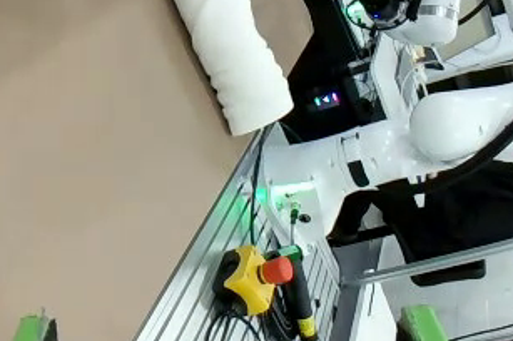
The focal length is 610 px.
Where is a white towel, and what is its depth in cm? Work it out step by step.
Pixel: (229, 40)
Edges: (196, 54), (257, 29)
Span in pixels = sqrt((257 - 196)^2 + (54 - 29)^2) = 66 px
Real span ≈ 7.3 cm
Distance = focal length * real span / span in pixels = 610 * 7.3 / 66 = 67.5 cm
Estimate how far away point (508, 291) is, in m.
3.132
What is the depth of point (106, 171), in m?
0.497
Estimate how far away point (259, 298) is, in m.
0.865
